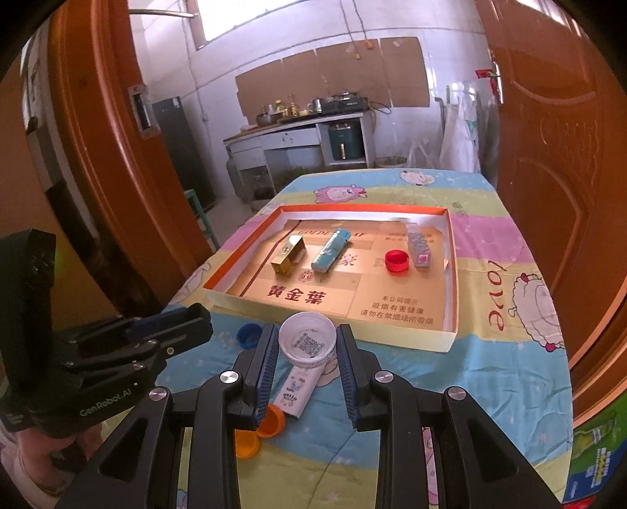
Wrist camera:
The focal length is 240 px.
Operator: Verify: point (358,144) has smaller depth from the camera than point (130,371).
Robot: no
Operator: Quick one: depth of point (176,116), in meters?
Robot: 2.03 m
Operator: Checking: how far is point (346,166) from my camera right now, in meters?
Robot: 1.73 m
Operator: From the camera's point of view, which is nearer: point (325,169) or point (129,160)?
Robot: point (129,160)
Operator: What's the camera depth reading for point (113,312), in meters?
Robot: 0.27 m
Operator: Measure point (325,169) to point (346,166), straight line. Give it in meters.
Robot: 0.16 m
